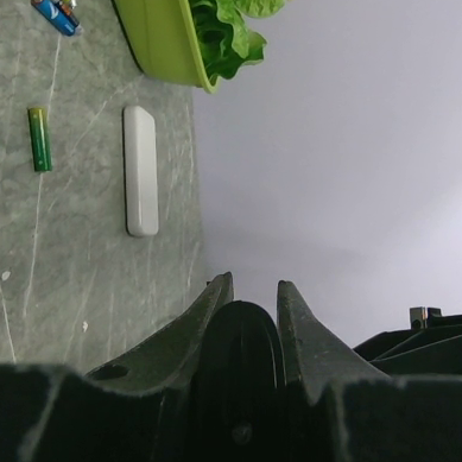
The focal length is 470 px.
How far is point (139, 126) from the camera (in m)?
0.478
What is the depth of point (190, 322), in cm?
10.3
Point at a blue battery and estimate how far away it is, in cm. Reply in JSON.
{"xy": [38, 0], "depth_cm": 32.4}
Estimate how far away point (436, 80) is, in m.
0.765
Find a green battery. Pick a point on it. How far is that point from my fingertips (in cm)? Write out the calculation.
Where the fingertips would meet: pixel (257, 287), depth: about 14.9 cm
Green battery: pixel (36, 113), depth: about 31.4 cm
Forward = object depth - fingertip depth = 31.4 - 14.9 = 16.5 cm
Right of the fingertips: about -15.7 cm
Down from the fingertips: about -9.8 cm
Distance = sqrt(forward^2 + right^2 + down^2) = sqrt(16.5^2 + (-15.7)^2 + (-9.8)^2) = 24.8 cm
